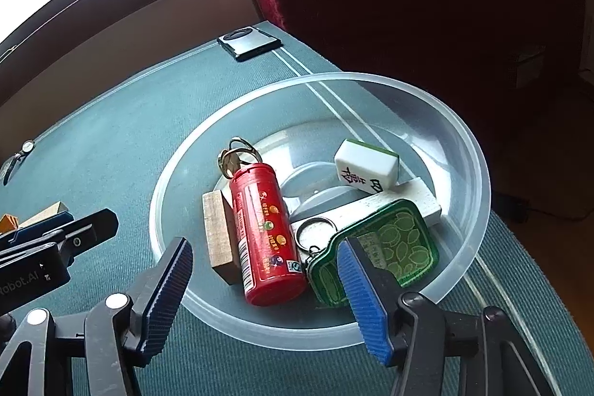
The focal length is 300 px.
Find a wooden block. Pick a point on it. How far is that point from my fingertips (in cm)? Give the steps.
Where the fingertips would meet: pixel (269, 246), depth ≈ 12.9 cm
Wooden block: pixel (218, 213), depth ≈ 18.4 cm
Forward = object depth − fingertip depth = 18.4 − 12.9 = 5.5 cm
Right of the fingertips ≈ -3.2 cm
Down from the fingertips ≈ -0.6 cm
Straight-line distance = √(forward² + right² + down²) = √(5.5² + (-3.2)² + (-0.6)²) = 6.4 cm
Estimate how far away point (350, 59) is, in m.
0.555
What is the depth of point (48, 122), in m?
0.708
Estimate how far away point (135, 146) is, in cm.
33.3
